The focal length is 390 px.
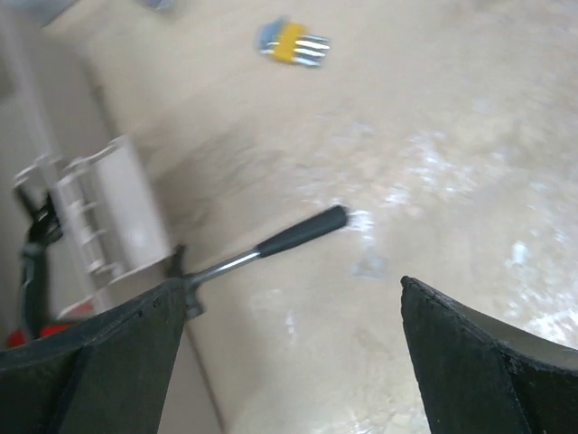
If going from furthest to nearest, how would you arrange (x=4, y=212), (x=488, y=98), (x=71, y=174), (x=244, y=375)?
(x=4, y=212) → (x=244, y=375) → (x=488, y=98) → (x=71, y=174)

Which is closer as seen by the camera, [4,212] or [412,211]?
[412,211]

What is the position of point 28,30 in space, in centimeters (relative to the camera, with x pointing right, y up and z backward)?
(-20.6, 14.8, -31.3)

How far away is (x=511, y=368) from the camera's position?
72 mm

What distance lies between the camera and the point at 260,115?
0.348 meters

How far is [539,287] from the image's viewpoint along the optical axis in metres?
0.285

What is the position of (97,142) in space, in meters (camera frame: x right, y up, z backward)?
(-0.168, 0.065, -0.346)

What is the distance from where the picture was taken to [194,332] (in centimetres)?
35.4

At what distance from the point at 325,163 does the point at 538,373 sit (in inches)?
10.90

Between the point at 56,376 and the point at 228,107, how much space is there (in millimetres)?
315

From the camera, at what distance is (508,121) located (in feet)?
0.970

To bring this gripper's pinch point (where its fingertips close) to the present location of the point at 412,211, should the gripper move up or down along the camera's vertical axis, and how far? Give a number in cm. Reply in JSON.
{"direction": "up", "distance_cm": 3.3}

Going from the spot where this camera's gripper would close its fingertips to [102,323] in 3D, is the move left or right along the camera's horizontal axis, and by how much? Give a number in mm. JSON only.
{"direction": "left", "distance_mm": 47}

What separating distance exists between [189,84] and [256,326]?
230 millimetres

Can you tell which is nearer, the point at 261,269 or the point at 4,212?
the point at 261,269

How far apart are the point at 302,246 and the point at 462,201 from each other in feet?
0.437

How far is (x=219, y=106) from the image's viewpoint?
0.359 meters

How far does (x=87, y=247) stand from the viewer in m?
0.258

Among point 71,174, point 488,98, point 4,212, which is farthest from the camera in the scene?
point 4,212

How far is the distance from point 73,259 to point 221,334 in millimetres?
169

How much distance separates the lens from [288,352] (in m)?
0.332

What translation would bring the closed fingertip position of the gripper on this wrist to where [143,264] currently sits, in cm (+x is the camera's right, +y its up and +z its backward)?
(-9.9, -0.4, -11.6)

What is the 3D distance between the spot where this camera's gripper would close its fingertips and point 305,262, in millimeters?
185

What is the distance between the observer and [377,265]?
31.6 cm

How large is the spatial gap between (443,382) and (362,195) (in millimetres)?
227

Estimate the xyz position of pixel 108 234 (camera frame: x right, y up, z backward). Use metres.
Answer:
(-0.122, -0.012, -0.267)

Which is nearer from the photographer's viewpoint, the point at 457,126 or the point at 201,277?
the point at 457,126
